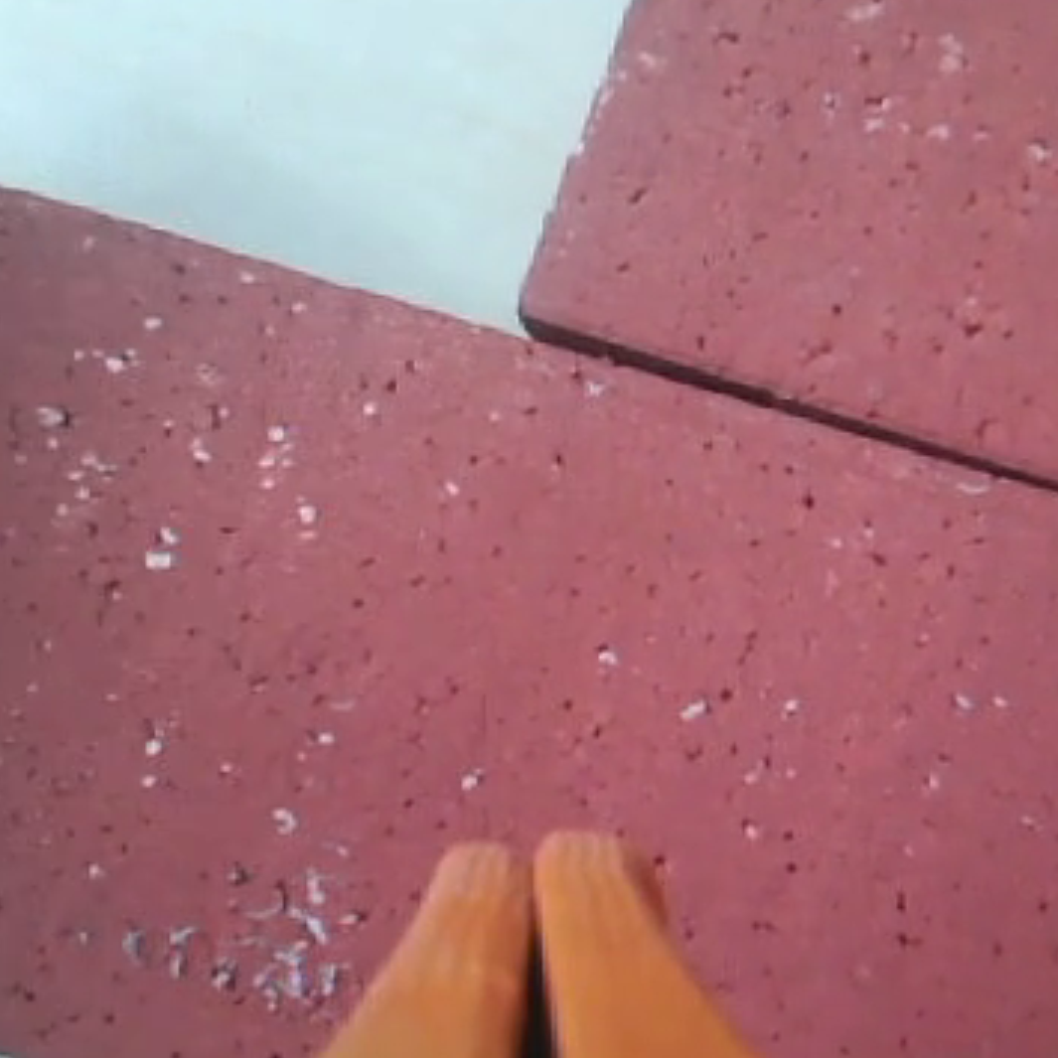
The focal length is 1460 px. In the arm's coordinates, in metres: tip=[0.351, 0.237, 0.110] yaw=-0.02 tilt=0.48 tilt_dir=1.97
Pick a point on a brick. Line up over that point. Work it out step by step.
Brick: at (138, 585)
Spot straight below the gripper: (651, 851)
Offset right in the image: about -0.075 m
Offset up in the image: about 0.036 m
Image right, in the arm's axes = (cos(yaw), sin(yaw)) = (cos(-0.02), sin(-0.02)) = (1.000, -0.020)
Image up, in the arm's axes = (-sin(yaw), cos(yaw)) = (0.020, 1.000)
Move = offset right * image right + offset up * image up = -0.075 * (1.000, -0.020) + 0.036 * (0.020, 1.000) = (-0.074, 0.037) m
New position = tip + move = (0.351, 0.237) + (-0.074, 0.037) = (0.277, 0.274) m
Length of the move = sqrt((-0.074)^2 + 0.037^2) = 0.083 m
Lined up to begin with (within 0.02 m)? 0.083 >= 0.02, so no
